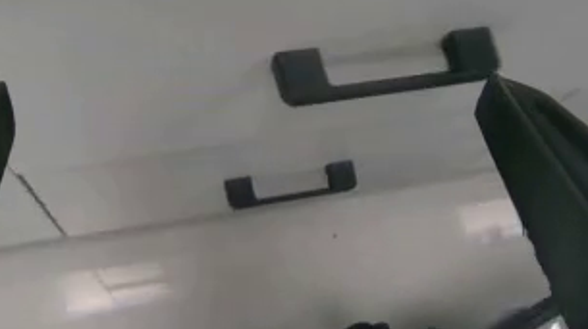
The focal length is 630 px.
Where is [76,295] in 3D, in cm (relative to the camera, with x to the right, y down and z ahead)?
(-23.9, 14.4, 66.7)

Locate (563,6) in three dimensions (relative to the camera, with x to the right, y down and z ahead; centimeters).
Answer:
(12.5, -7.5, 31.1)

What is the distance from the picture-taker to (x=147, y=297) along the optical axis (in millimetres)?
684

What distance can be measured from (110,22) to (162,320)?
0.52m

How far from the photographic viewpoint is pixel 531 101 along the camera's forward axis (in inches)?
4.80

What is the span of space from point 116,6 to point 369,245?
0.58 metres

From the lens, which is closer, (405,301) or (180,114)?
(180,114)

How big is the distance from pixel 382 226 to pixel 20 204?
0.47m

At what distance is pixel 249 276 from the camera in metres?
0.71

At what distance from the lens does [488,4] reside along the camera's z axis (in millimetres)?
289

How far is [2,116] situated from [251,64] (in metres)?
0.17

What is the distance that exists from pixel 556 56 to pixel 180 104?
0.22 m

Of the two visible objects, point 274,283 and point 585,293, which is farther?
point 274,283

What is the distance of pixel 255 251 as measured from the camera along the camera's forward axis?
72.1 centimetres

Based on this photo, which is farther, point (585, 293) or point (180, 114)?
point (180, 114)

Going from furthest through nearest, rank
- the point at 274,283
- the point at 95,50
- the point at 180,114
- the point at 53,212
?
the point at 274,283
the point at 53,212
the point at 180,114
the point at 95,50

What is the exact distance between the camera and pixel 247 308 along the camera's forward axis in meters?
0.70

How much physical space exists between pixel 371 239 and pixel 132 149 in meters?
0.46

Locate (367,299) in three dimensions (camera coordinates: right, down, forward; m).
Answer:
(0.081, 0.157, 0.761)

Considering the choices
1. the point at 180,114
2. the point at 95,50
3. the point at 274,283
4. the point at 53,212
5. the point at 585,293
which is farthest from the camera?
the point at 274,283

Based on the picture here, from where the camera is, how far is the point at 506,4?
0.29 metres

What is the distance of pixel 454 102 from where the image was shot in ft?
1.36

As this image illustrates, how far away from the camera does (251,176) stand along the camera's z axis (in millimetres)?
452
